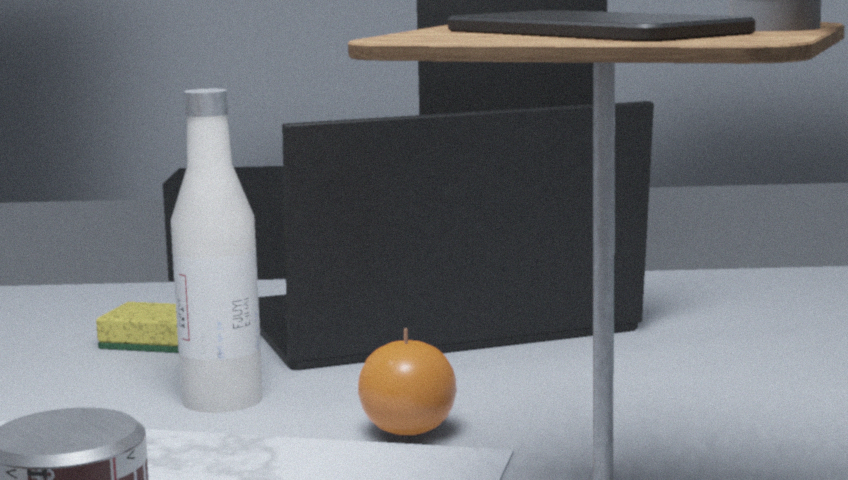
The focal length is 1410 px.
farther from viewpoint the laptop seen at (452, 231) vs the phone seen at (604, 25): The laptop
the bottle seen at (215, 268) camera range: 100.0 cm
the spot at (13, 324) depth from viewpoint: 128.2 cm
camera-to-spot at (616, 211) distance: 117.0 cm
